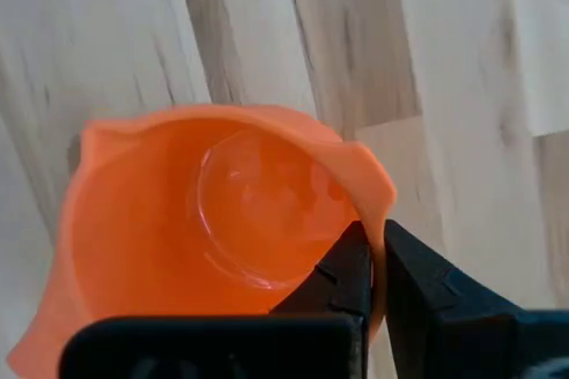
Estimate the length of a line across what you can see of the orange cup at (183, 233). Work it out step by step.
Actual size ≈ 8.9 cm
Opposite edges: (57, 250), (389, 207)
Apparent size = √((389 - 57)² + (250 - 207)²) = 335 px
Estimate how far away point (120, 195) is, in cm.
10.9
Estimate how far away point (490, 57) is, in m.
0.156
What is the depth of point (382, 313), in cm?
9.3
